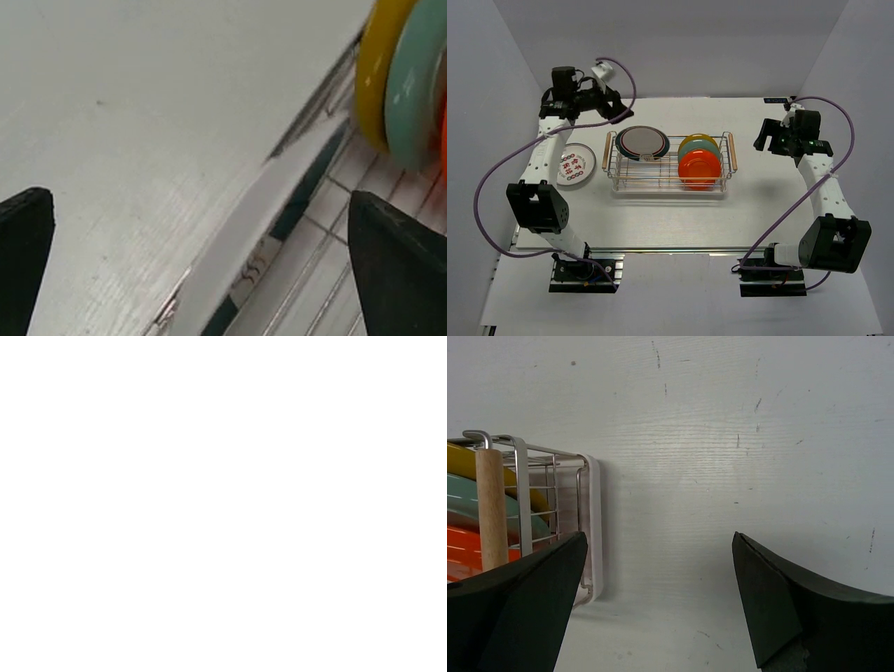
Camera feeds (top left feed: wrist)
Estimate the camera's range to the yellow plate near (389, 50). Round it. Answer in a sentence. The camera is 14 in from the yellow plate near (389, 50).
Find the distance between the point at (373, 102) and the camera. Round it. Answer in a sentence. It's roughly 15 in from the lens.
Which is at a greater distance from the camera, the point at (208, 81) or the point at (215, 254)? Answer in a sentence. I'd go with the point at (208, 81).
